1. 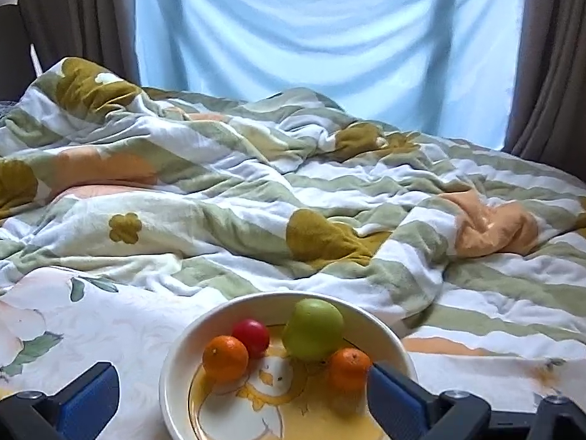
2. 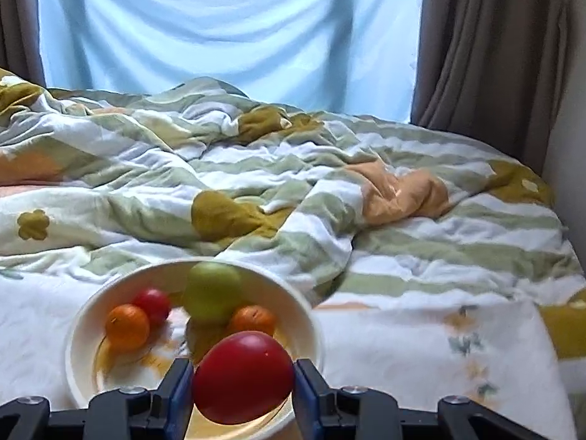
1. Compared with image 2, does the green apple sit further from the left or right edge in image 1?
left
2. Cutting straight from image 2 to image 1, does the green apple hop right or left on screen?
right
